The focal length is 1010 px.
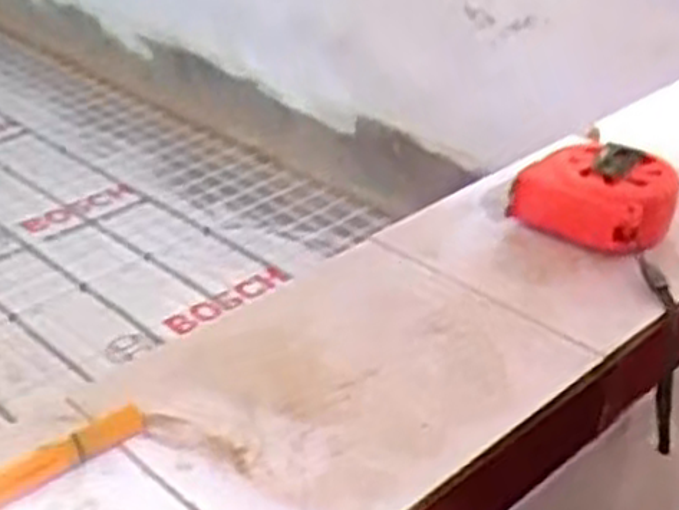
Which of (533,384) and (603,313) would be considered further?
(603,313)

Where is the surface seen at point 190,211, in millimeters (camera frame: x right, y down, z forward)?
(-429, -124, 2885)

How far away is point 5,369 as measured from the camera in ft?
6.18

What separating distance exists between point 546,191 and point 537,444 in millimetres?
166

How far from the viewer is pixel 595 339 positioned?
50.2 cm

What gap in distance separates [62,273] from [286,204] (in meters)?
0.73

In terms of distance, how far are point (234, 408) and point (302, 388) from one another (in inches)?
1.37

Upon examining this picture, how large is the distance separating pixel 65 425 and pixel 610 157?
0.34 m

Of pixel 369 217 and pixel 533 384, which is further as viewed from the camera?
pixel 369 217

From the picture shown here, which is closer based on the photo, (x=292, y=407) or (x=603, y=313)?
(x=292, y=407)

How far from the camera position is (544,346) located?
500 mm

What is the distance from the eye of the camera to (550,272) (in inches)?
22.23

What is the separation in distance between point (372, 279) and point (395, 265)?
2.1 cm

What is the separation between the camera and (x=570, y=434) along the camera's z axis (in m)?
0.50

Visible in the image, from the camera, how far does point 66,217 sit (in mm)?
2810

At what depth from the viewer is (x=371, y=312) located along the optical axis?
1.691ft

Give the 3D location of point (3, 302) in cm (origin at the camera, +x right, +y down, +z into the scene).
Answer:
(-74.9, 10.6, 220.9)

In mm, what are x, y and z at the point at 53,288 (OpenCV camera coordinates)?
(-652, 75, 2270)

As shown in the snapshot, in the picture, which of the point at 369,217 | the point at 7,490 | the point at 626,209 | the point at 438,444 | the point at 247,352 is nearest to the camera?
the point at 7,490

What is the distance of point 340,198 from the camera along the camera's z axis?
273.0 centimetres

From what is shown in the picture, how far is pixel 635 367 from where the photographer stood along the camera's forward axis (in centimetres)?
52.7

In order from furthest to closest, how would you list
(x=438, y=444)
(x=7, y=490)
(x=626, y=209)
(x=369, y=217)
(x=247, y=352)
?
(x=369, y=217), (x=626, y=209), (x=247, y=352), (x=438, y=444), (x=7, y=490)

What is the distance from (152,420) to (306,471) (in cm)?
7.4
